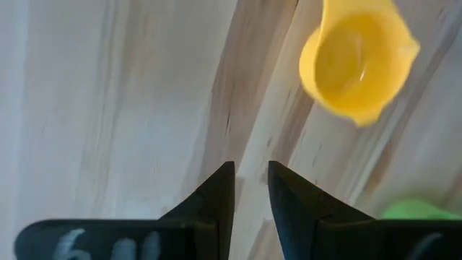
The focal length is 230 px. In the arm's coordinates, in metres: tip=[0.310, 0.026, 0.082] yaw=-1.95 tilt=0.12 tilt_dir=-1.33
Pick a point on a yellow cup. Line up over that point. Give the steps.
Yellow cup: at (362, 49)
Spot straight below the gripper: (234, 123)
Gap right in the image ≈ 0.104 m
Gap up in the image ≈ 0.061 m
Image right, in the arm's axes = (cos(yaw), sin(yaw)) = (cos(-1.95), sin(-1.95)) = (-0.370, -0.929)
Image up, in the arm's axes = (-sin(yaw), cos(yaw)) = (0.929, -0.370)
Move = gap right × image right + gap up × image up = 0.104 × (-0.370, -0.929) + 0.061 × (0.929, -0.370) = (0.018, -0.119) m
Target = tip + move = (0.310, 0.026) + (0.018, -0.119) = (0.328, -0.093) m
Length of the move = √(0.018² + (-0.119)²) = 0.120 m
Already lined up (within 0.02 m)? 0.120 ≥ 0.02, so no
